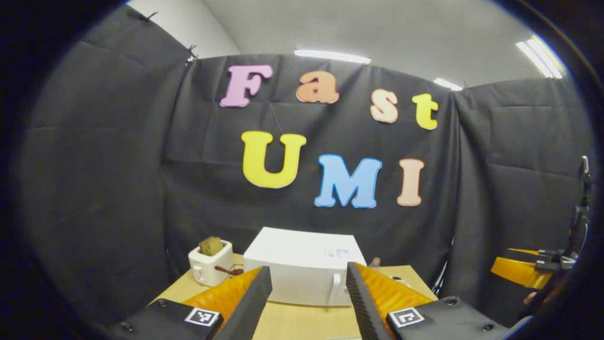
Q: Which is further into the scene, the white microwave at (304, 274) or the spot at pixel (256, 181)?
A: The spot at pixel (256, 181), I'd say.
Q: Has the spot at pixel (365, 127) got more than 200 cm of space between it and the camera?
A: No.
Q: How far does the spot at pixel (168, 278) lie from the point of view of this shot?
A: Depth: 84.7 cm.
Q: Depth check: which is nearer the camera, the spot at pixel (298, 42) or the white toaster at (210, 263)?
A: Looks like the white toaster at (210, 263).
